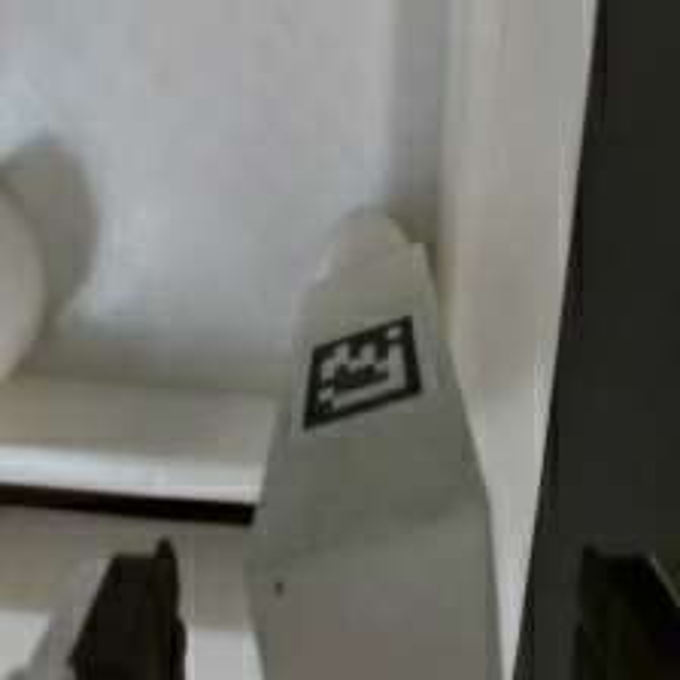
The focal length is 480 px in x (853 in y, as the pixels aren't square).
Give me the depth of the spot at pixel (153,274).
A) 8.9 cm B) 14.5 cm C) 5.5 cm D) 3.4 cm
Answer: B)
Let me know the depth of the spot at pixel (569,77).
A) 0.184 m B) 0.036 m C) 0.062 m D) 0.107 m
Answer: D)
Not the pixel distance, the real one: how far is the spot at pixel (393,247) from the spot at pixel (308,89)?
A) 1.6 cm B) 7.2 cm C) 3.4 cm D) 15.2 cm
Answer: C)
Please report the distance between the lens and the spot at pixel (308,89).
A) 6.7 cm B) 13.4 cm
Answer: B)
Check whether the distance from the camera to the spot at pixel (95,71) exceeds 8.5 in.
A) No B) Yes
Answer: A)
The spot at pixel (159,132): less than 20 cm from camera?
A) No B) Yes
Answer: B)
